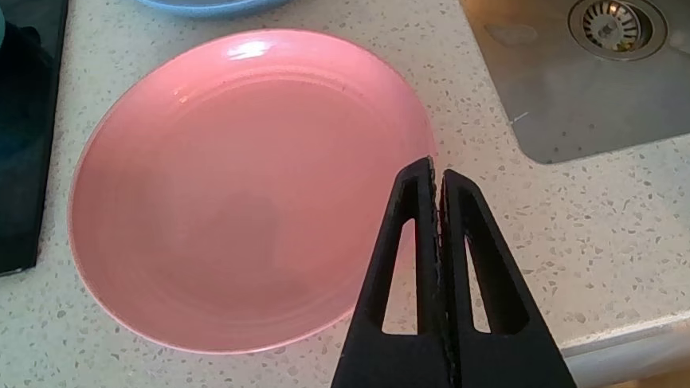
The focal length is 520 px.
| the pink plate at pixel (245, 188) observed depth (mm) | 312 |
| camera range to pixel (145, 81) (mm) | 331 |
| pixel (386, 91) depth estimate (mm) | 305 |
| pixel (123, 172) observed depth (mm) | 310 |
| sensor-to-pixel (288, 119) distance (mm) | 328 |
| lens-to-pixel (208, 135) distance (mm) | 329 |
